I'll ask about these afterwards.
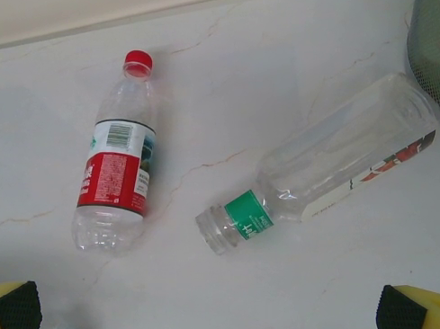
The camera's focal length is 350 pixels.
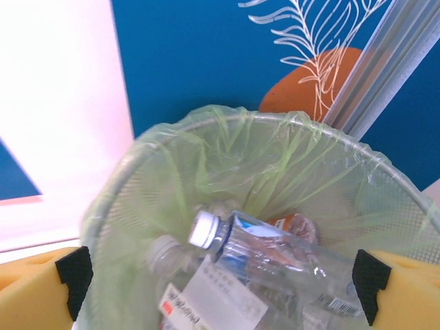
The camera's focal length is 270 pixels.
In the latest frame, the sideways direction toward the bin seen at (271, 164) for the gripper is right.
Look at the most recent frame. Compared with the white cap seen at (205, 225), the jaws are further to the right in the image.
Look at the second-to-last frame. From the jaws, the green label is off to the right as seen in the photo.
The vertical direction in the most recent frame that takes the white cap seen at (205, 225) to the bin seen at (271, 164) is up.
